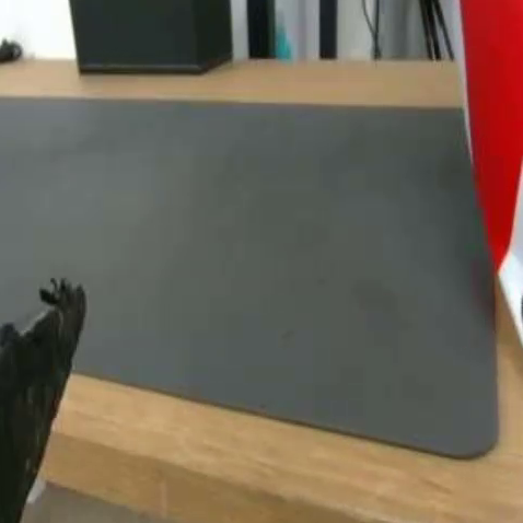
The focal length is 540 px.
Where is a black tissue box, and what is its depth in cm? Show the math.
Pixel: (138, 23)
Opposite edges: (73, 30), (230, 20)
Size in pixels = sqrt((230 - 73)^2 + (30 - 20)^2) = 157 px
Real size ≈ 22.9 cm
Distance from the camera = focal length * real size / size in pixels = 540 * 22.9 / 157 = 78.8 cm
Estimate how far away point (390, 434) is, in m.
0.184
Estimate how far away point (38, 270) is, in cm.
29.4
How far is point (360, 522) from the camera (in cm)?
16.2
